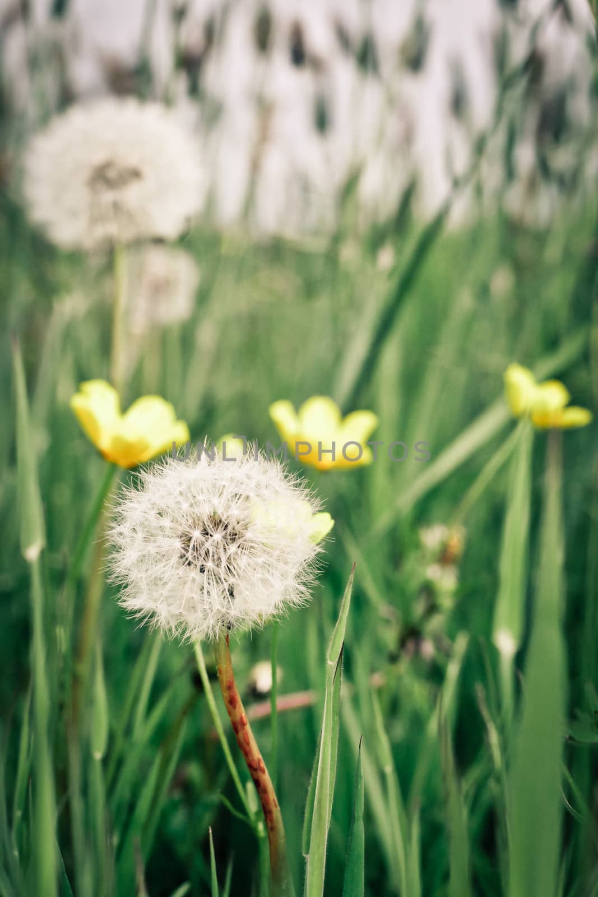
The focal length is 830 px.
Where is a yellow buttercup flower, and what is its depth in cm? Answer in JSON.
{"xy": [128, 426], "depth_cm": 17.2}
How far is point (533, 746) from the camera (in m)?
0.099
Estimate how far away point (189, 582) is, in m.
0.131
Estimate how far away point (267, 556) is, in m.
0.136
